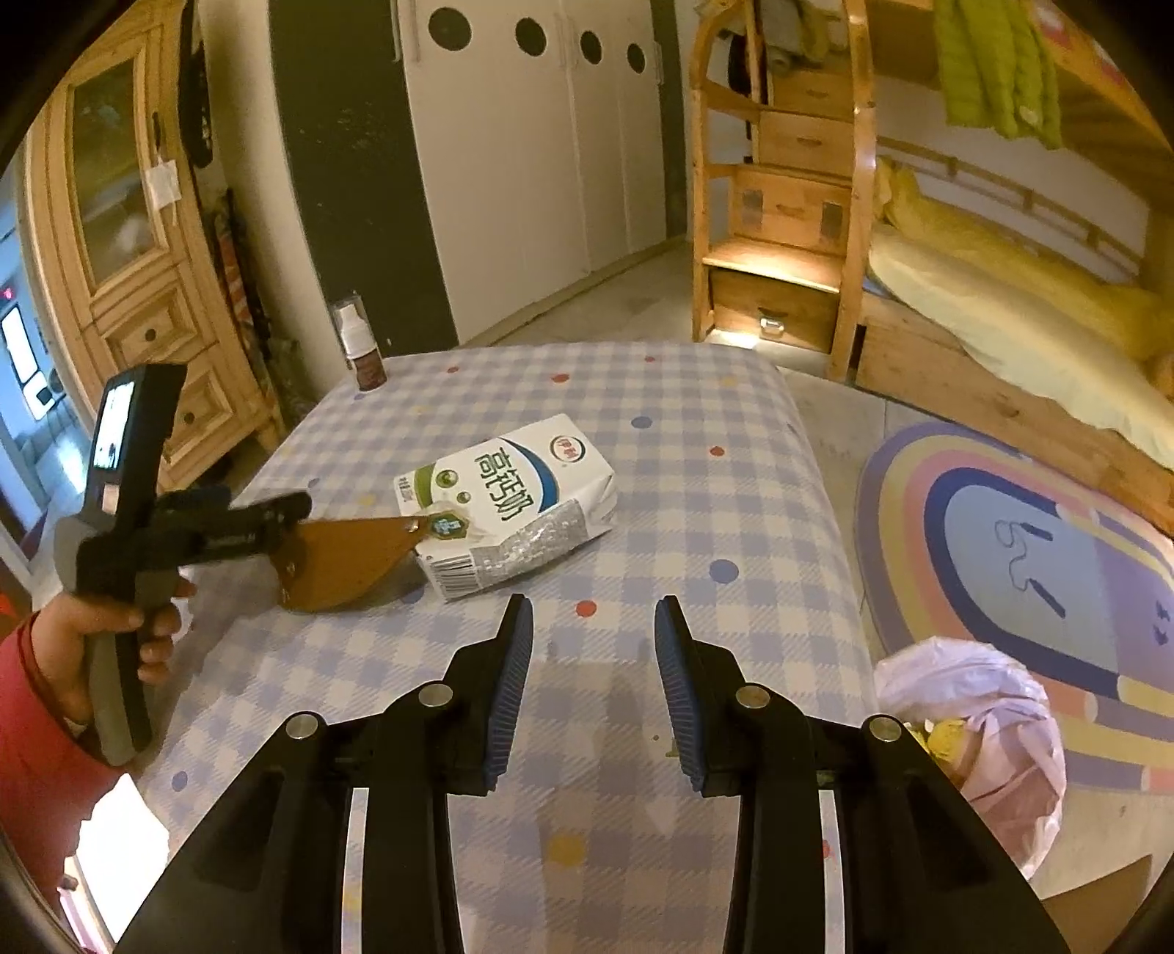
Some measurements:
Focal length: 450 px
1. How much is the width of the white milk carton?
Roughly 9.6 centimetres.
2. Quick one: the white milk carton or the rainbow rug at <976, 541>, which is farther out from the camera?
The rainbow rug sits farther back.
3. how far away is the white milk carton at <515, 501> from the rainbow rug at <976, 541>
About 95.4 centimetres, straight-line.
